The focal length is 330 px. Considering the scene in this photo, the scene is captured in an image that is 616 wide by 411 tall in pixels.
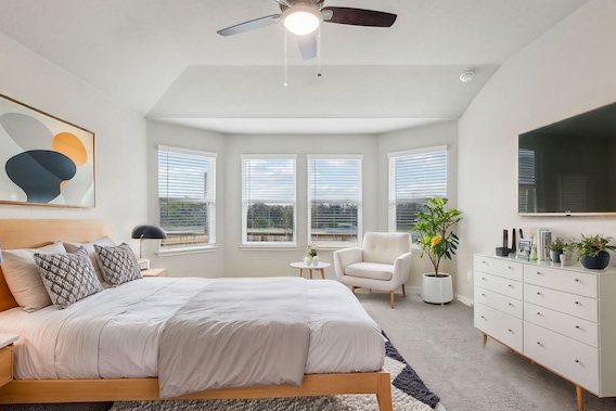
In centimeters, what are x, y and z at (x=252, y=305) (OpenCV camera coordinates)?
(-38, 68, 220)

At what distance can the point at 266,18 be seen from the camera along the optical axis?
86.0 inches

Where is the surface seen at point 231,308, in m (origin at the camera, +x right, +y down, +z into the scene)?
(-0.50, 0.68, 2.11)

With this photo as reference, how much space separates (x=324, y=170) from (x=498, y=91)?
267cm

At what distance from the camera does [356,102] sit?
437 cm

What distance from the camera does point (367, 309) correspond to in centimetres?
414

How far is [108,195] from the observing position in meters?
3.70

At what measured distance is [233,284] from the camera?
283cm

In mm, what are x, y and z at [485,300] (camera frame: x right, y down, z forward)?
(1612, 871, 2973)

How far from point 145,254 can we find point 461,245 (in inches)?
171

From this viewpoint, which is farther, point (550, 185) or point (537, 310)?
point (550, 185)

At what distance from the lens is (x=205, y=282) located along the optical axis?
295 centimetres

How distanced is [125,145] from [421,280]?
457cm

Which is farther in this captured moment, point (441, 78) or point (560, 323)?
point (441, 78)

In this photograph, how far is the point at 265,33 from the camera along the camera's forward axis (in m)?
3.10

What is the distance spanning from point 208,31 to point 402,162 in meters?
3.46

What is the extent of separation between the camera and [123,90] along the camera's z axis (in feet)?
12.2

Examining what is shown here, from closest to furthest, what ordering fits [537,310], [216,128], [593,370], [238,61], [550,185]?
[593,370]
[537,310]
[550,185]
[238,61]
[216,128]

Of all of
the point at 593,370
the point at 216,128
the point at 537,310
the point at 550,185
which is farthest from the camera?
the point at 216,128

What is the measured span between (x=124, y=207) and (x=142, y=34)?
2.05 m

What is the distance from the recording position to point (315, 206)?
18.1 feet

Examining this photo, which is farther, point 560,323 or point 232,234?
point 232,234

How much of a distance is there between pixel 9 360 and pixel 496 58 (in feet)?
15.4
